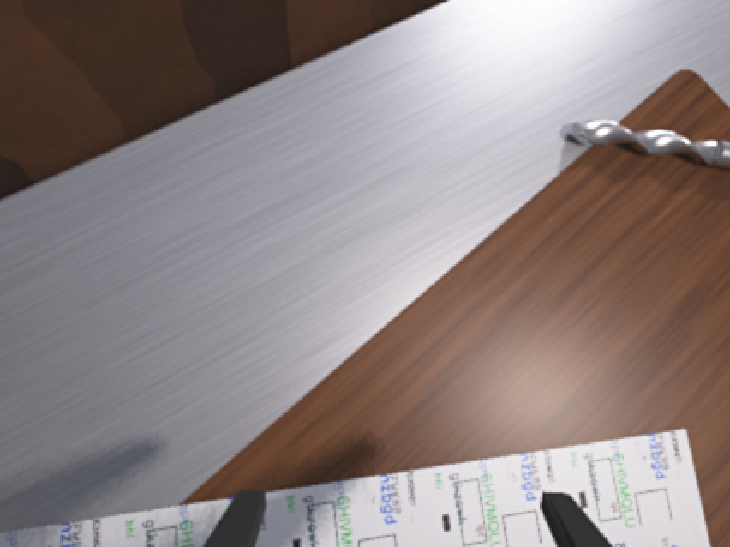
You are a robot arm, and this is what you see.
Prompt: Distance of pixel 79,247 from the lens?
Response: ~7.9 inches

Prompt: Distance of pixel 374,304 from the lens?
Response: ~8.2 inches

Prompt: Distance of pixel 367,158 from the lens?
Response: ~8.7 inches

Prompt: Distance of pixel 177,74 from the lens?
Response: ~22.2 inches

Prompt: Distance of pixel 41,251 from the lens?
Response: ~7.8 inches

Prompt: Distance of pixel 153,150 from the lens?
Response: ~8.3 inches

